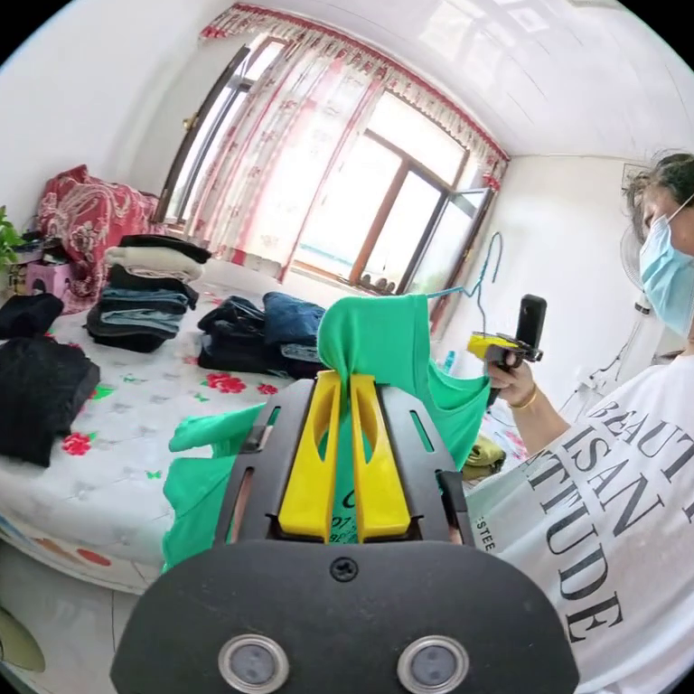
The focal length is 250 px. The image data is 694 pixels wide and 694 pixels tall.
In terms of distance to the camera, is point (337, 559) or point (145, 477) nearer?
point (337, 559)

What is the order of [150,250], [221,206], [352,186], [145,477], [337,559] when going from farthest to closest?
[352,186] → [221,206] → [150,250] → [145,477] → [337,559]

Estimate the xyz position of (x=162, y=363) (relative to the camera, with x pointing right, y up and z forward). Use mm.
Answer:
(-815, -55, 948)

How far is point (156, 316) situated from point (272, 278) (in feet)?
5.616

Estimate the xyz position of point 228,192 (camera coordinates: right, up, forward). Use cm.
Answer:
(-109.2, 146.1, 199.4)

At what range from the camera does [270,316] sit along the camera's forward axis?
46.55 inches

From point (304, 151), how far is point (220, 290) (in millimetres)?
1627

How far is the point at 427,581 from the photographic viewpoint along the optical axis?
3.8 centimetres

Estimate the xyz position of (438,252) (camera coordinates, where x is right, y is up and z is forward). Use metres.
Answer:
(1.213, 1.279, 3.173)

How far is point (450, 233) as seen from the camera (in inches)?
121.60

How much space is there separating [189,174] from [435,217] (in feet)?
9.702

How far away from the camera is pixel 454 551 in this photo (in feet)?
0.145

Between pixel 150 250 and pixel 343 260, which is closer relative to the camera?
pixel 150 250

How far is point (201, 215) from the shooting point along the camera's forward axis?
6.585 ft

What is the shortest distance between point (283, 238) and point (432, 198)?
6.832 ft

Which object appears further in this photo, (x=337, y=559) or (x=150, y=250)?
(x=150, y=250)

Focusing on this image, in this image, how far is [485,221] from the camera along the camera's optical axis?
2.739 meters

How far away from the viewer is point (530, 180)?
2.310 m

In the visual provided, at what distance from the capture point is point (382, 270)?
3247mm

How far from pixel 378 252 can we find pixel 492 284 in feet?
4.755

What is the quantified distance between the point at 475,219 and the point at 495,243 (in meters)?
0.382

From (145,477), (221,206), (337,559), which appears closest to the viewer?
(337,559)

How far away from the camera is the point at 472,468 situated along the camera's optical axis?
928 mm
